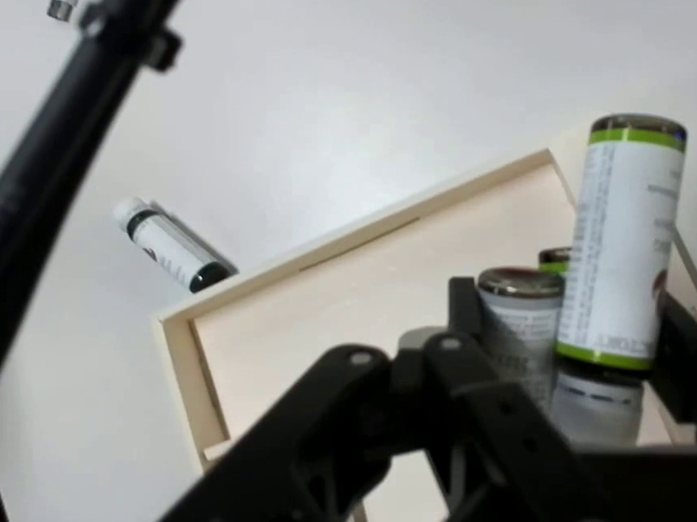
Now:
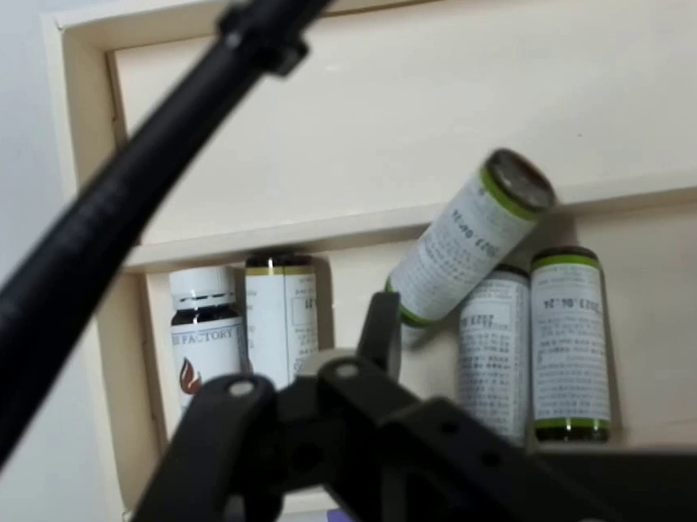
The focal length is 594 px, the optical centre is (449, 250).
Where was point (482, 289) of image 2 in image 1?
hidden
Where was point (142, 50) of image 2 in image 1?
[210, 315]
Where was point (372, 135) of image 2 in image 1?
[352, 334]
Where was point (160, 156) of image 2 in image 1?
moved
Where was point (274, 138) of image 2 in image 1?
[295, 350]
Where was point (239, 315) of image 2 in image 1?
hidden
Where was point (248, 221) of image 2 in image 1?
hidden
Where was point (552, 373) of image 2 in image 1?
hidden
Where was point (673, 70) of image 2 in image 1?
[528, 248]
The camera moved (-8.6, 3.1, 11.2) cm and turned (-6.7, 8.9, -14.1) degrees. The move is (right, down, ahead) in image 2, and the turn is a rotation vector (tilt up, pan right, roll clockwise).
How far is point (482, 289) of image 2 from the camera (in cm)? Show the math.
Match in image 1: hidden, so can't triangulate
Depth by eye ≈ 20.5 cm
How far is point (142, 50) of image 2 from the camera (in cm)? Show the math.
Match in image 1: (210, 315)
Lens distortion: small
Corrected for the turn = (210, 315) rotated by (6.7, -8.9, 14.1) degrees = (95, 171)
Disparity in y = 171 - 50 = 121 px
Pixels from centre = 171 - 250 = -79 px
Depth = (focal length * move down - pixels from centre * move ahead) / disparity = (594 * 3.1 - (-79) * 11.2) / 121 = (1841.4 - (-884.8)) / 121 = 2726.2 / 121 = 22.5 cm
